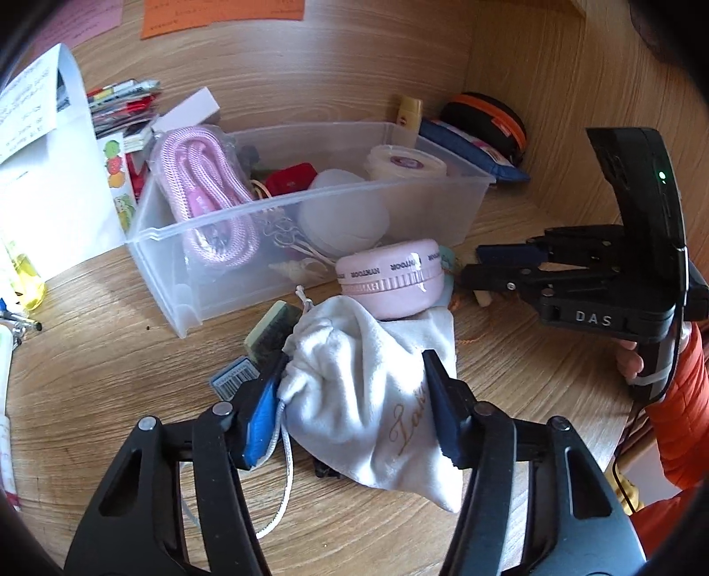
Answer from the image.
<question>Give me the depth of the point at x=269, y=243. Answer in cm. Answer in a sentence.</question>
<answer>Seen from the camera, the point at x=269, y=243 lies at a depth of 14.2 cm.</answer>
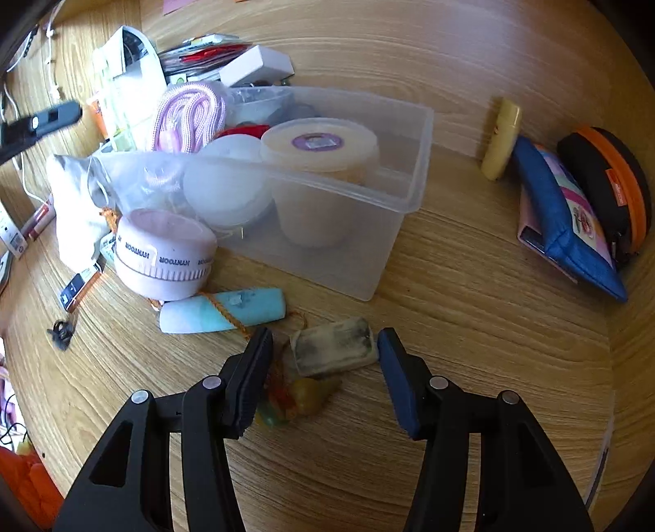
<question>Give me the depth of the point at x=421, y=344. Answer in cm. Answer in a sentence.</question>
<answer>Seen from the camera, the point at x=421, y=344 lies at a depth of 12.8 cm.</answer>
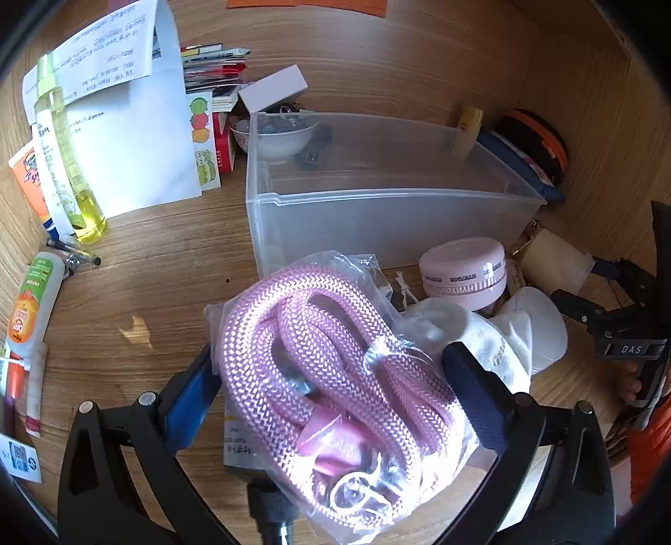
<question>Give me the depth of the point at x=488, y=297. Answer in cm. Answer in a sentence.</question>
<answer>Seen from the camera, the point at x=488, y=297 lies at a depth of 14.1 cm.</answer>
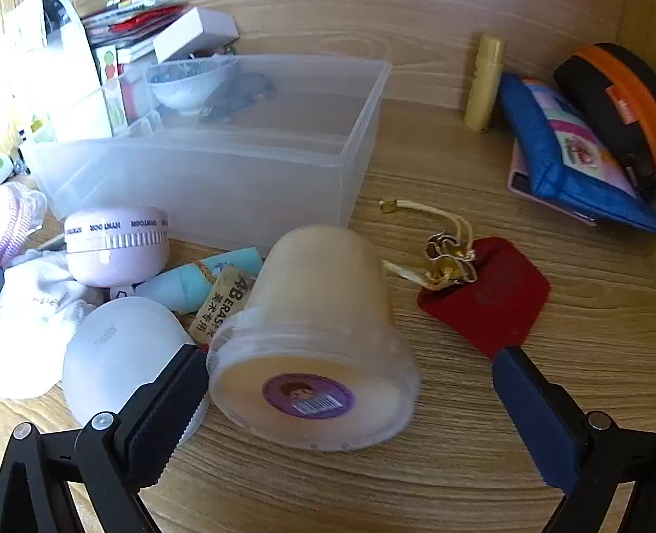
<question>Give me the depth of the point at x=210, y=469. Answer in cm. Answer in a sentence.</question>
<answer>Seen from the camera, the point at x=210, y=469 lies at a depth of 11.6 cm.</answer>
